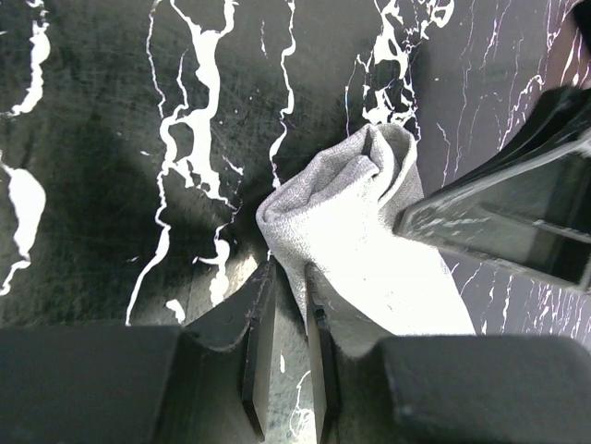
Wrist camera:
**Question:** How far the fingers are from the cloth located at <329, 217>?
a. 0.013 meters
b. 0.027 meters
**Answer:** b

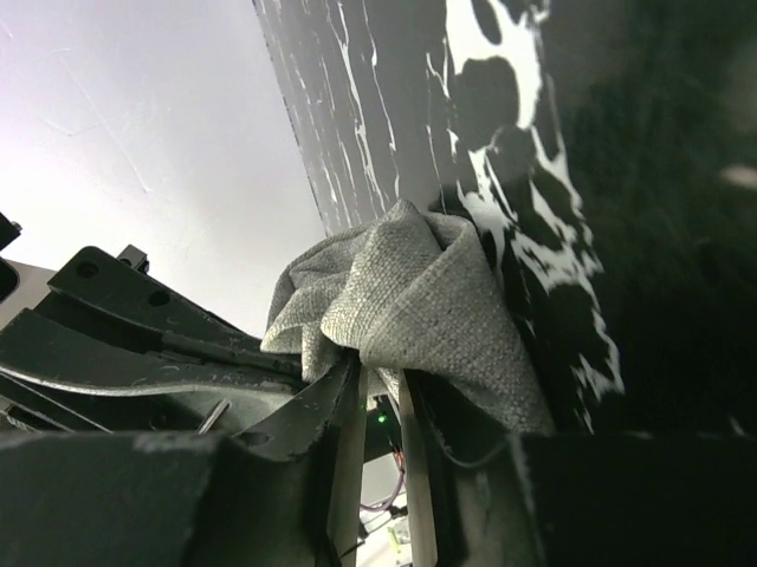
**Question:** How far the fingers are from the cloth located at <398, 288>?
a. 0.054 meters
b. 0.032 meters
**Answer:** a

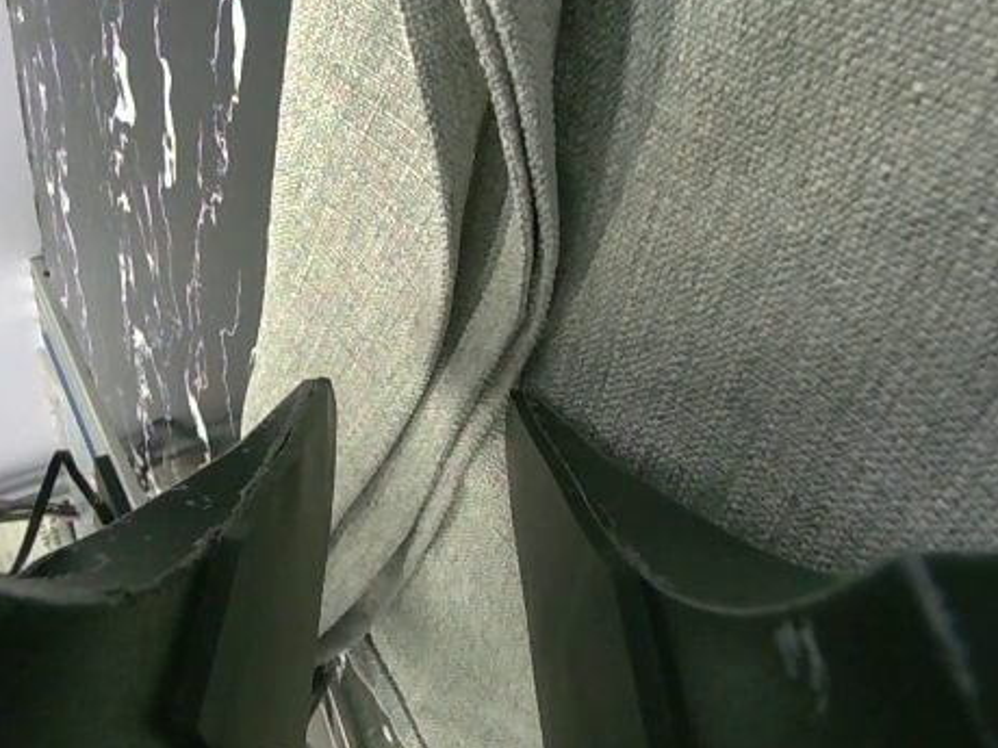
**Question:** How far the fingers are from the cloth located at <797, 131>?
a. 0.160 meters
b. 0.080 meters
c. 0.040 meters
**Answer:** b

